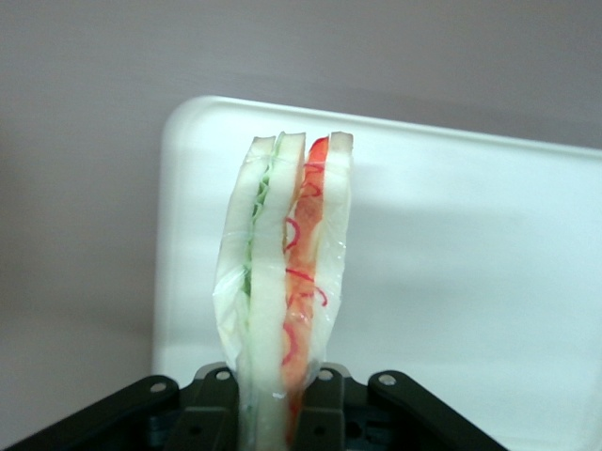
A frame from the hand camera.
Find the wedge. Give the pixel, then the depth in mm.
<288, 290>, 110 millimeters

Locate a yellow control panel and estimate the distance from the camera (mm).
not in view

